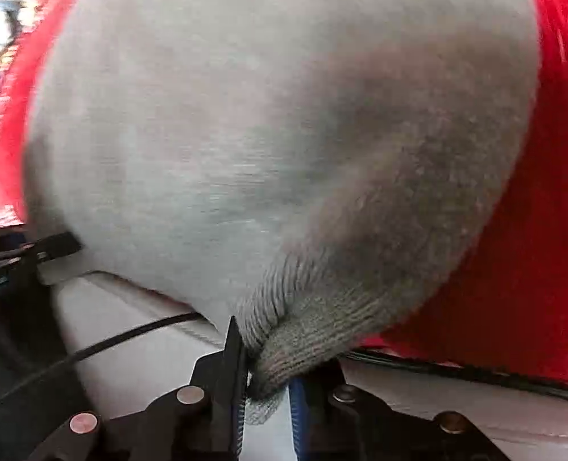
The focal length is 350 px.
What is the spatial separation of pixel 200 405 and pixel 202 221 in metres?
0.07

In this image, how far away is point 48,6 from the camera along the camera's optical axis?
464 mm

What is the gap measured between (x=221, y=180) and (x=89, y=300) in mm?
169

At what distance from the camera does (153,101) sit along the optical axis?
14.0 centimetres

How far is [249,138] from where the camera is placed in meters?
0.11

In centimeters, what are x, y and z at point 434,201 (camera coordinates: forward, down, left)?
(7.9, -0.7, -3.6)

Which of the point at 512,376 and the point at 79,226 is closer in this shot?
the point at 512,376

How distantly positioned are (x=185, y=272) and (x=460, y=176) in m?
0.11

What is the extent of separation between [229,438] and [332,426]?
0.02 m

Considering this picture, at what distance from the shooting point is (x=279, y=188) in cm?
10.8

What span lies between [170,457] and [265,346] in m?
0.05

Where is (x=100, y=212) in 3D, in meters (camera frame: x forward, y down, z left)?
(0.174, -0.011, 0.101)

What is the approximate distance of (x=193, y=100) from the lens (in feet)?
0.42

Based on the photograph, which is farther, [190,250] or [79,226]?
[79,226]

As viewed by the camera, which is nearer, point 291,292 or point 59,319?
point 291,292

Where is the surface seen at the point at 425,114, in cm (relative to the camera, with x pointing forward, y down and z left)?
(7.9, -2.9, -3.5)

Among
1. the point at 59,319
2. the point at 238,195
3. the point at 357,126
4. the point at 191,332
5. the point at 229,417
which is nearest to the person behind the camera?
the point at 229,417

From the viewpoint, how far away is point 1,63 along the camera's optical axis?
21.40 inches

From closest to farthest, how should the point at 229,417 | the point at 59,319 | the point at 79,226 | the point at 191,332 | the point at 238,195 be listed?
the point at 229,417 → the point at 238,195 → the point at 191,332 → the point at 79,226 → the point at 59,319

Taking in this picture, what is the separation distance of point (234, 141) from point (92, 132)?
106 mm

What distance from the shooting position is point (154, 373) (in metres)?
0.18

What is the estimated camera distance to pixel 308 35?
9.9 cm

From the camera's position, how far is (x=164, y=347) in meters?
0.17
